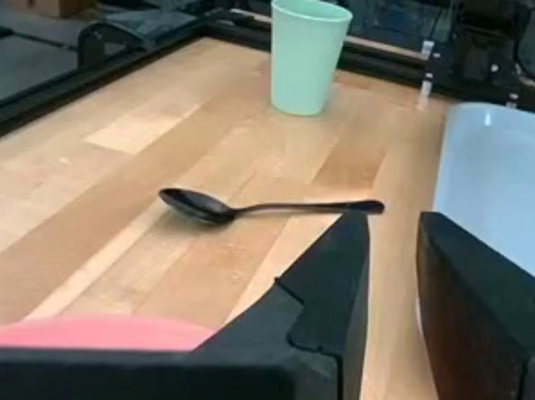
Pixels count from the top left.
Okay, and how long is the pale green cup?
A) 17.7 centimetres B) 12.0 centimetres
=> B
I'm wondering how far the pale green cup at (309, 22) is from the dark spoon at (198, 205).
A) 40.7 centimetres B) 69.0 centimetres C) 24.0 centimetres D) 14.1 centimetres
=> C
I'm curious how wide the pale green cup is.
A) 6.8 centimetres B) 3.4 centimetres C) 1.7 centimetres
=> A
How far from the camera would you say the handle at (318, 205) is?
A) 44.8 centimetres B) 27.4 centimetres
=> A
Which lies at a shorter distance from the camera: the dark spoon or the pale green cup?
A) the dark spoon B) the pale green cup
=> A
